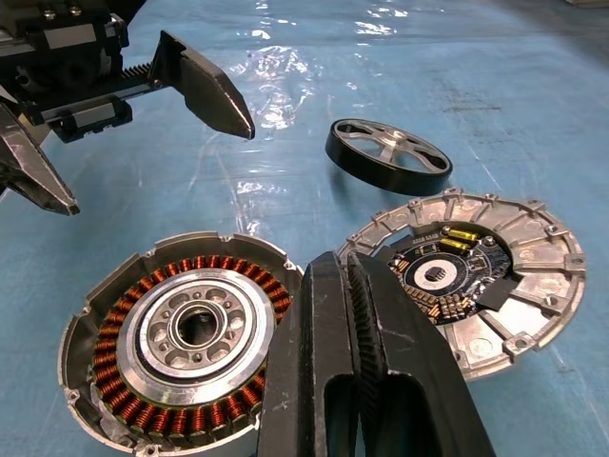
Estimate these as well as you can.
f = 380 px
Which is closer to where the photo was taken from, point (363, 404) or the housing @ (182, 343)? Closer: point (363, 404)
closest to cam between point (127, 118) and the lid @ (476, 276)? The closer one is the lid @ (476, 276).
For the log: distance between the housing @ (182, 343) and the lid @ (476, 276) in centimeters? roughly 11 centimeters
